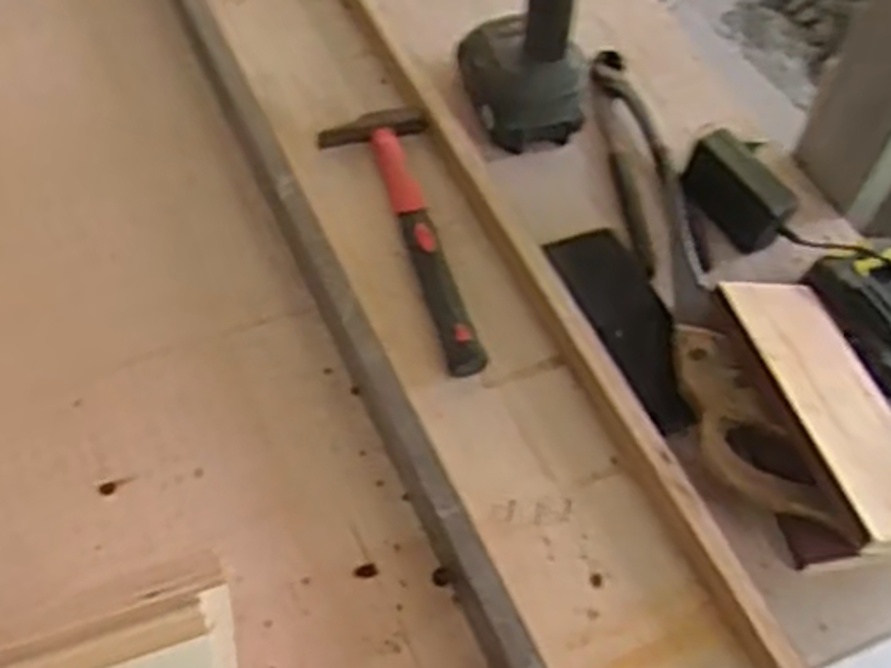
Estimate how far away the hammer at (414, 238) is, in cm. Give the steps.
Edges: (345, 124), (485, 368)
Actual size across the line of sight ≈ 20.1 cm
Size in pixels = √((485 − 345)² + (368 − 124)²) = 281 px
Focal length ≈ 1130 px
Depth = focal length × actual size / size in pixels = 1130 × 20.1 / 281 = 80.8 cm
